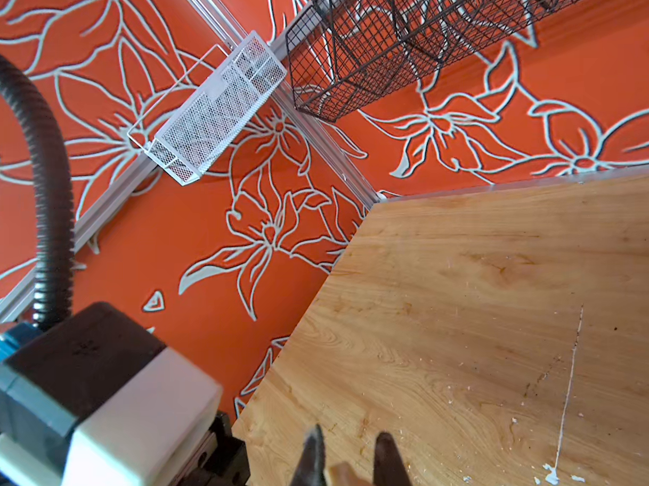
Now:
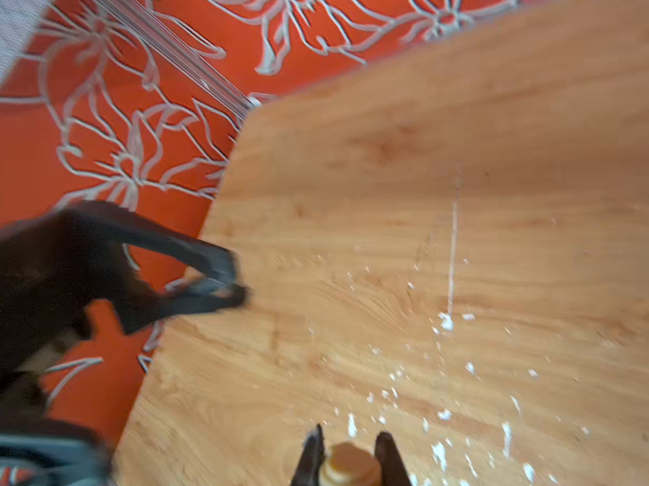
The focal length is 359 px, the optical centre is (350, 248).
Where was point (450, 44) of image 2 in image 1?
[585, 187]
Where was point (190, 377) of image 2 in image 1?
[276, 435]
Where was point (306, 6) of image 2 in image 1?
[447, 134]
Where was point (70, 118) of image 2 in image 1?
[241, 190]
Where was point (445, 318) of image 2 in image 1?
[550, 470]
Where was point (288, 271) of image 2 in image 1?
[387, 364]
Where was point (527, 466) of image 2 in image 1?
out of view
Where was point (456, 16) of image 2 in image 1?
[595, 163]
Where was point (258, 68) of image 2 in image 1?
[392, 172]
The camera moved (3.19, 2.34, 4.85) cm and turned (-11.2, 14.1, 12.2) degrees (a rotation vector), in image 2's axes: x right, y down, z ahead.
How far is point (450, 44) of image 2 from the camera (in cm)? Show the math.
In image 1: (585, 187)
Lens distortion: small, but non-square pixels can throw off triangulation
Estimated depth ≈ 48.3 cm
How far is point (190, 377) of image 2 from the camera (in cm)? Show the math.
In image 1: (276, 435)
Lens distortion: small, but non-square pixels can throw off triangulation
Estimated depth ≈ 57.6 cm
